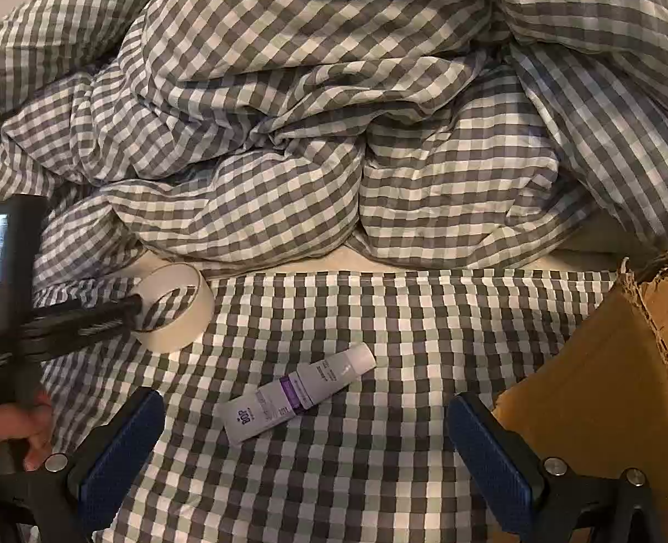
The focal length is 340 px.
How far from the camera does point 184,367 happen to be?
247mm

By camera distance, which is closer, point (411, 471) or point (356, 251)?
point (411, 471)

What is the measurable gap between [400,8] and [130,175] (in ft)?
1.01

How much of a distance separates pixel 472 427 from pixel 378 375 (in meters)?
0.14

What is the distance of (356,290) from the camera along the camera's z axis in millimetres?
275

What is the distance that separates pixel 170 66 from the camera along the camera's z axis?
202 mm

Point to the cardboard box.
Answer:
(639, 392)

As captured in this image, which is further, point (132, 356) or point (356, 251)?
point (356, 251)

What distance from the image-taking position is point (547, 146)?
211 millimetres

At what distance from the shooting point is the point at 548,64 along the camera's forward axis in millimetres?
179

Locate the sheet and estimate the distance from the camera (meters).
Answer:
[308, 530], 0.156 meters

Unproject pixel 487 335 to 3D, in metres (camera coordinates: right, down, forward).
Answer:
(0.117, 0.046, 0.237)

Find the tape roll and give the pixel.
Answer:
(175, 306)

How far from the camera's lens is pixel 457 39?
0.19 meters

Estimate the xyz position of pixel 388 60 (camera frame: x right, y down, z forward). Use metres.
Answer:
(0.040, -0.143, 0.198)

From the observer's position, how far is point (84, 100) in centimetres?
26.4

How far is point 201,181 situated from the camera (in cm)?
31.3

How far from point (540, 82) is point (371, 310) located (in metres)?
0.23

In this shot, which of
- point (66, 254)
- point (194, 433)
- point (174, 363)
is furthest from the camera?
point (66, 254)

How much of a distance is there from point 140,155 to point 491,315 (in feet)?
1.12
